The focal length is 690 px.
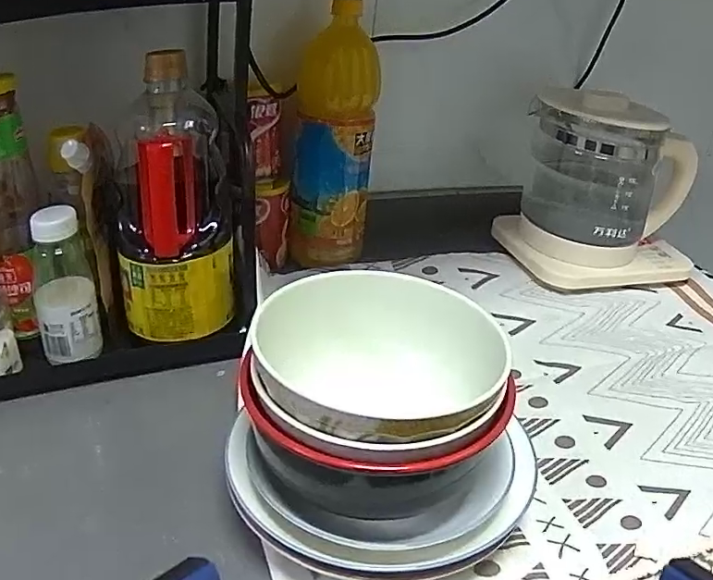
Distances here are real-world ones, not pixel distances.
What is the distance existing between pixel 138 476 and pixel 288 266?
31.6 cm

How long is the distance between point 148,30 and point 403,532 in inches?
20.08

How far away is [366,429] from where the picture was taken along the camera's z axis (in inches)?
13.16

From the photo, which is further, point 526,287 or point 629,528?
point 526,287

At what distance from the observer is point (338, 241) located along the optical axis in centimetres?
71.0

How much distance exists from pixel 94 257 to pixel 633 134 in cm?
52.5

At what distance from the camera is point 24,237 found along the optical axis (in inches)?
20.44

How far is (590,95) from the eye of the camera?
694 millimetres

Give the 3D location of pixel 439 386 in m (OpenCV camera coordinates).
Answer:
(0.053, 0.061, 0.431)

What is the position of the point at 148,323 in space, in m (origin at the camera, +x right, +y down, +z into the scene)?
(-0.172, 0.023, 0.550)

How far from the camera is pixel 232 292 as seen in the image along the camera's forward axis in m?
0.576

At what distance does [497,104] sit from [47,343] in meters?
0.568

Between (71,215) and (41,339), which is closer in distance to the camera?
(71,215)

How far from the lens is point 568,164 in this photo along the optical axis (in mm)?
688

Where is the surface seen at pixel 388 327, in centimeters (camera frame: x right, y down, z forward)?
(2.1, 2.4, 45.3)

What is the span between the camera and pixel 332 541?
36.3cm

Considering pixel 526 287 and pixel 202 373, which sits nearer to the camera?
pixel 202 373

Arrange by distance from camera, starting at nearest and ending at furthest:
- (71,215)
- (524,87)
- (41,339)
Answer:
(71,215)
(41,339)
(524,87)

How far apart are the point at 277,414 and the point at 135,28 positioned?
1.434ft

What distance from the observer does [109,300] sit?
0.569 m

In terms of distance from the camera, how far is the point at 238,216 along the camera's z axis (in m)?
0.560

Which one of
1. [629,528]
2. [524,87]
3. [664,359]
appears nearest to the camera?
[629,528]

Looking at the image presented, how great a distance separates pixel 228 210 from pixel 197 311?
8.5 centimetres
